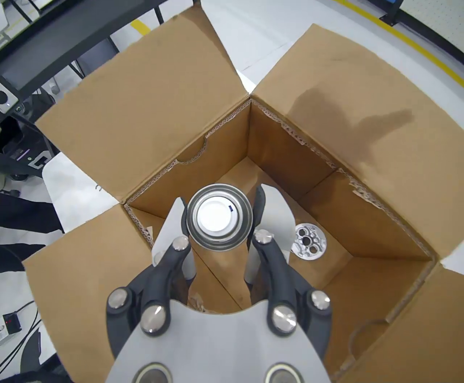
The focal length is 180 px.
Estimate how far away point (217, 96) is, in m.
0.222
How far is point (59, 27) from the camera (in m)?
0.434
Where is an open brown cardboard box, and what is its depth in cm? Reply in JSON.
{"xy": [144, 108], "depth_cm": 19.7}
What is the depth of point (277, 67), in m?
0.230
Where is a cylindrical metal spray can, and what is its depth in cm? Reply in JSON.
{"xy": [219, 217], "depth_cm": 10.3}
